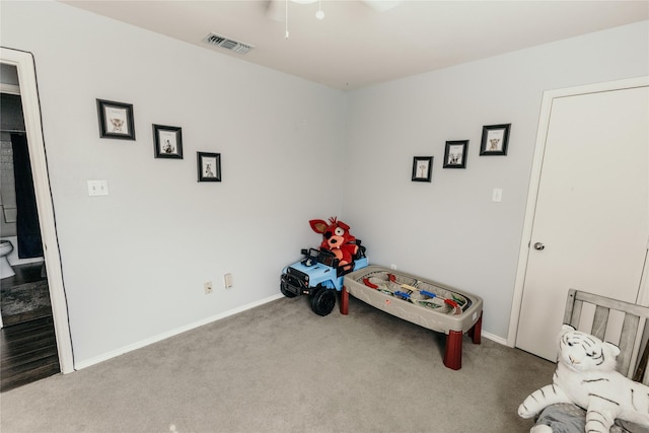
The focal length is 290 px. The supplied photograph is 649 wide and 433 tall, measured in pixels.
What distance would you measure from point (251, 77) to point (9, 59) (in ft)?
5.15

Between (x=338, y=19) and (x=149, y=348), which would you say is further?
(x=149, y=348)

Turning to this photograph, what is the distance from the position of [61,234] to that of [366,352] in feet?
7.61

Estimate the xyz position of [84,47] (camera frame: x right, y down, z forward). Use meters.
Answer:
(-1.54, -1.09, 1.86)

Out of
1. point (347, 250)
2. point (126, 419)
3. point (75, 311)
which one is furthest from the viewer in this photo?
point (347, 250)

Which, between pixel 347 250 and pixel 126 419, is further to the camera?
pixel 347 250

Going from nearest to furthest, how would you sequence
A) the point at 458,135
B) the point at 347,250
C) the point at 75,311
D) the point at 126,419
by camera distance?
1. the point at 126,419
2. the point at 75,311
3. the point at 458,135
4. the point at 347,250

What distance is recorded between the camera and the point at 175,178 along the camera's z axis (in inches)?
92.3

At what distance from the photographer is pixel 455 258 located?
270cm

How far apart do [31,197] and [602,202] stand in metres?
6.28

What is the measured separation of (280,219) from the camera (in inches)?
123

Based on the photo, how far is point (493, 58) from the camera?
232 cm

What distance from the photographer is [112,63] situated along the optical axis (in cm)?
197

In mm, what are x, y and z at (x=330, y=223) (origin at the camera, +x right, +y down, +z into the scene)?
(68, 87, 3559)

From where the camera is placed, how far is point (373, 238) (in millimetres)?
3377

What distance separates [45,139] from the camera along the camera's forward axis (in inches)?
70.7

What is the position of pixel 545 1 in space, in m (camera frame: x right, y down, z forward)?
(1.20, -1.17, 1.58)

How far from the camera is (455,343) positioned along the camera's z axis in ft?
6.92

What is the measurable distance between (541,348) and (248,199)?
9.09ft

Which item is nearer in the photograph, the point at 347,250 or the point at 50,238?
the point at 50,238

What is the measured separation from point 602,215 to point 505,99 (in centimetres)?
107

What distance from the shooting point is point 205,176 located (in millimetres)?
2486

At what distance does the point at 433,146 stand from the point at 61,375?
3.43 metres
